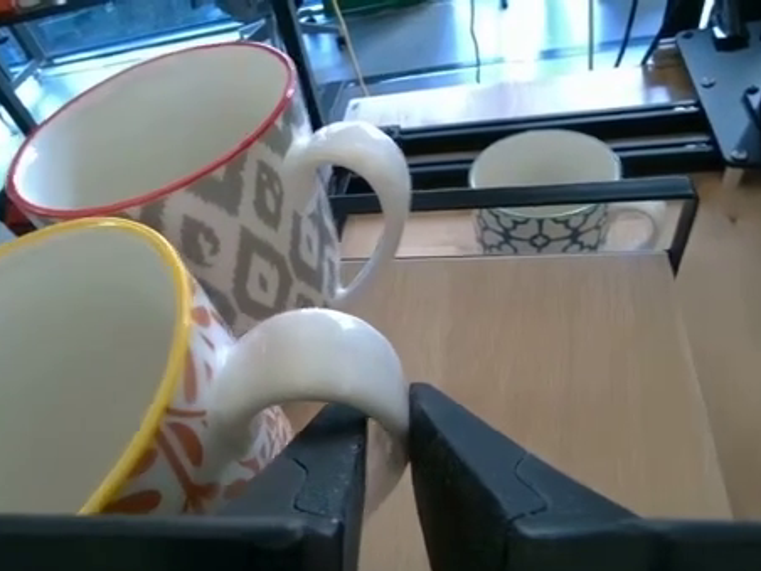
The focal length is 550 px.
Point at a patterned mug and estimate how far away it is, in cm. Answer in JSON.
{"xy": [180, 150], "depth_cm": 15.9}
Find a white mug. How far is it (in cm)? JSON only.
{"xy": [551, 157], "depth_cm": 32.9}
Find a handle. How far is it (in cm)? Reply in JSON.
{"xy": [352, 145], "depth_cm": 14.3}
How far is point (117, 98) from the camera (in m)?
0.17
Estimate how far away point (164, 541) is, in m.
0.04
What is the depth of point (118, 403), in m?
0.12
